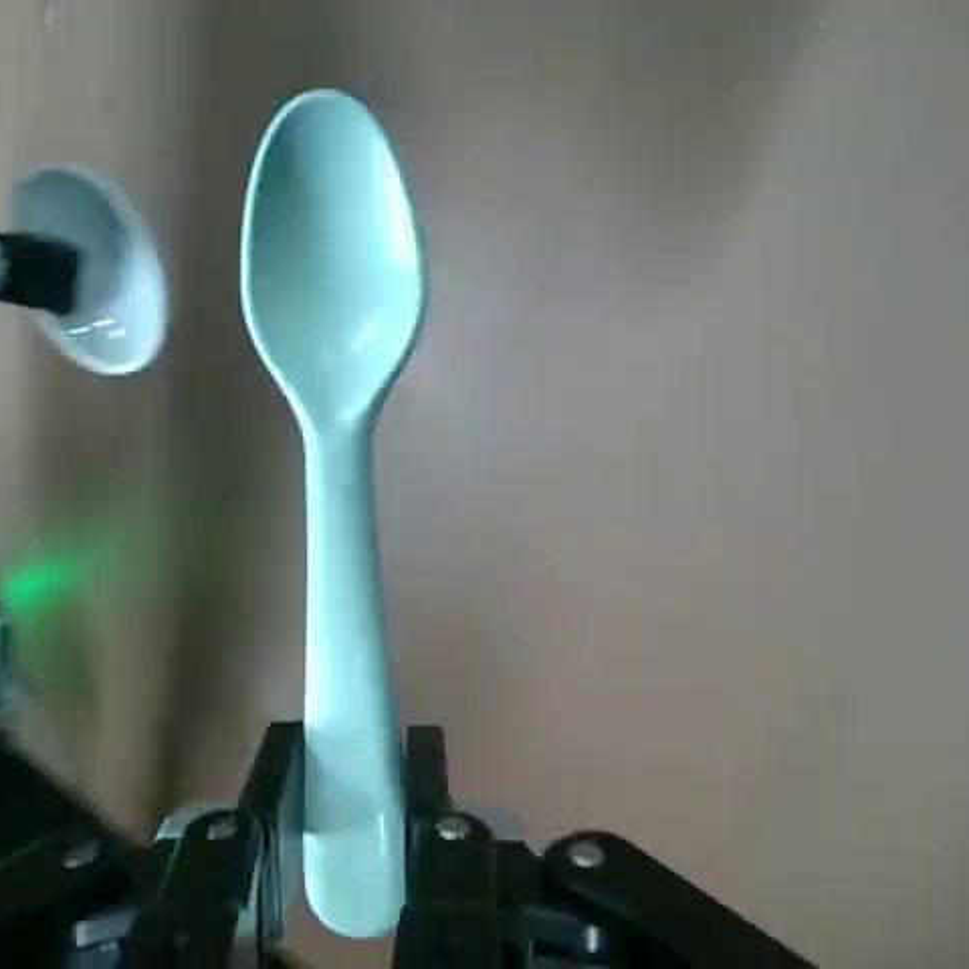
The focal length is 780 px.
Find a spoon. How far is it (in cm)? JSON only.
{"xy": [330, 227], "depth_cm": 14.2}
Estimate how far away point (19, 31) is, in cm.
53.0
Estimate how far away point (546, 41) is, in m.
0.356
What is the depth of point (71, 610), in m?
0.775
